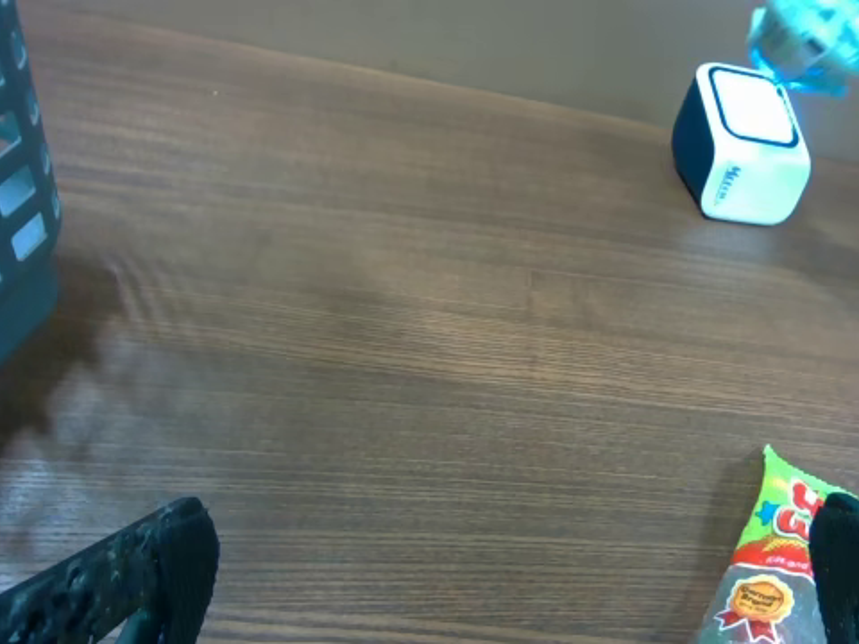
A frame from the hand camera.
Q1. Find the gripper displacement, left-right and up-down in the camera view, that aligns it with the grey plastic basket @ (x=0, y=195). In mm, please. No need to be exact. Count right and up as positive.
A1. -193, 20

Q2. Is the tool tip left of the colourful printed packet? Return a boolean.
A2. true

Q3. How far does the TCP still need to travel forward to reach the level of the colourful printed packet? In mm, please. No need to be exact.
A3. 81

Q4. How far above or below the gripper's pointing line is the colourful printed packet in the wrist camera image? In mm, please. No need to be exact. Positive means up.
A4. -125

